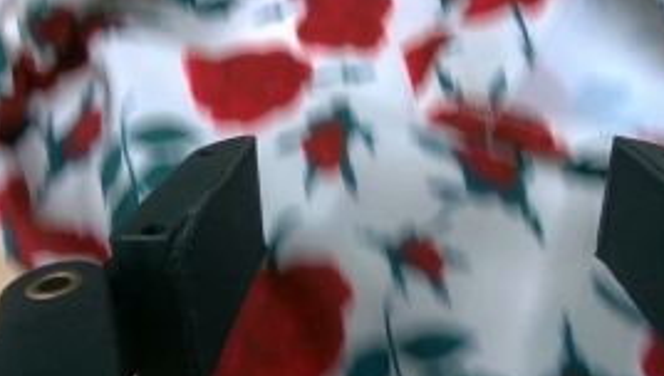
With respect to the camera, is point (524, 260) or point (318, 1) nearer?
point (524, 260)

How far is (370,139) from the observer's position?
0.400 ft

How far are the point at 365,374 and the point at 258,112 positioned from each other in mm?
65

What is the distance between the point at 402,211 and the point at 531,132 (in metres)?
0.03

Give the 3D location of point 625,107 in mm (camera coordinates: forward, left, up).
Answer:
(108, -63, 17)

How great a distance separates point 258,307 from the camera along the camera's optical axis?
10.1 cm

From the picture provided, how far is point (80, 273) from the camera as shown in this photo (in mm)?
73

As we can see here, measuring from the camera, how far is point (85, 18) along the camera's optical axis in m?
0.16

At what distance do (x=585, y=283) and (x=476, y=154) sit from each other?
3.8 cm

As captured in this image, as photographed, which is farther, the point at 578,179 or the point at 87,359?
the point at 578,179

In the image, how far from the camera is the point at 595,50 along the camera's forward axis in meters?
0.12

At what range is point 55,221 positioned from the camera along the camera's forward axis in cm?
13.2

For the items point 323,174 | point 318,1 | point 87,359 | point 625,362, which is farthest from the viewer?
point 318,1

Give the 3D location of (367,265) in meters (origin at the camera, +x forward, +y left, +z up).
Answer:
(0.114, -0.008, -0.016)

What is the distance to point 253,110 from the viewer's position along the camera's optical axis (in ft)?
0.43

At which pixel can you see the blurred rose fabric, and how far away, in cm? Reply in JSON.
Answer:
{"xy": [422, 122], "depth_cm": 12.2}

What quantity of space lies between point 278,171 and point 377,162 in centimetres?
2.2

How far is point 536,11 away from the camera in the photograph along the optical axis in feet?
0.42
